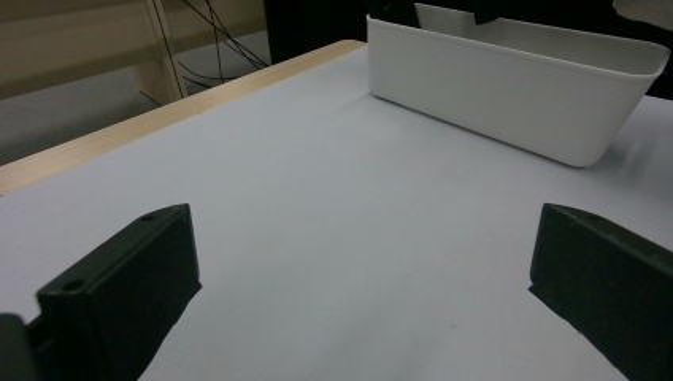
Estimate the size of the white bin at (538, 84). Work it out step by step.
Real size ≈ 25.9 cm
Edge pixels: (369, 63), (632, 107)
Size in the image = √((632 - 369)² + (107 - 63)²) = 267 px
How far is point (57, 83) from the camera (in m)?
1.312
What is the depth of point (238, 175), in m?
0.323
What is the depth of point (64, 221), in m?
0.274
